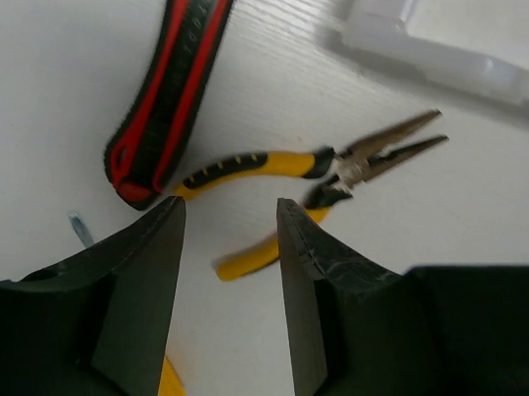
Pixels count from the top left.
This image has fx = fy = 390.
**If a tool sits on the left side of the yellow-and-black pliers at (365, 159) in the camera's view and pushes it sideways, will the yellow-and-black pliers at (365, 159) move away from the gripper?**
yes

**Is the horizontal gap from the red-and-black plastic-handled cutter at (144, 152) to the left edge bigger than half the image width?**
no

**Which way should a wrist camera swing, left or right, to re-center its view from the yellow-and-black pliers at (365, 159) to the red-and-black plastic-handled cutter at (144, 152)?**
left

